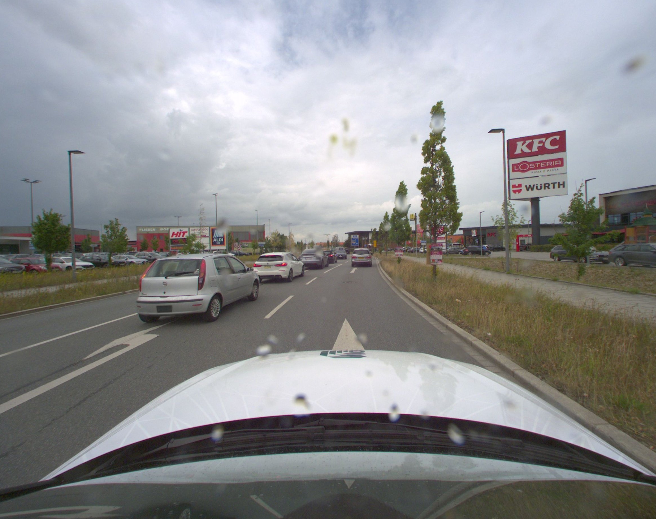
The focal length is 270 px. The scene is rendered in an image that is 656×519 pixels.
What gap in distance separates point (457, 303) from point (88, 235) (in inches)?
3407

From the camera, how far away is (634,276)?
14.4m

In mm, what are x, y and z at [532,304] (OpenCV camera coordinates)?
(4840, 1057, 6332)

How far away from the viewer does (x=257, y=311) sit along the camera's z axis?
23.0 ft

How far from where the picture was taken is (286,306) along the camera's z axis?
25.0ft

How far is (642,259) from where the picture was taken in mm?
15433

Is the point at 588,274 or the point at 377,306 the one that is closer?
the point at 377,306

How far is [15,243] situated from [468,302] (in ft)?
387

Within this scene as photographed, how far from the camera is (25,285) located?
13695mm

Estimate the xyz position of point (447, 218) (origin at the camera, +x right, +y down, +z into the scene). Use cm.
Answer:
(490, -165, 1096)

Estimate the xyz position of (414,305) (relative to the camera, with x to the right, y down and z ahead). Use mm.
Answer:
(2321, 1208, 7250)

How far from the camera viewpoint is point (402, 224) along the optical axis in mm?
21174

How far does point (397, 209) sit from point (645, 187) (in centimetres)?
4750

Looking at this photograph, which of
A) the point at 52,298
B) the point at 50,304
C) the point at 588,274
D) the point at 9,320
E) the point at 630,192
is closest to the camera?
the point at 9,320

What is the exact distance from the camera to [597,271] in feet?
54.9

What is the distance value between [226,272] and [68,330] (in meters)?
3.22

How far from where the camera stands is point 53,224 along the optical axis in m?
21.3

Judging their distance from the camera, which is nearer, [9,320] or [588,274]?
[9,320]

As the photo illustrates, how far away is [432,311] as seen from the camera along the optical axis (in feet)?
20.4

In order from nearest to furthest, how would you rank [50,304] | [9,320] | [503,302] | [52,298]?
[503,302]
[9,320]
[50,304]
[52,298]

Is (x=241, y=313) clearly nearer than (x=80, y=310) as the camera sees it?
Yes

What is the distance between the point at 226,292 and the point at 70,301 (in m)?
7.10

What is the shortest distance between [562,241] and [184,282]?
17129 millimetres
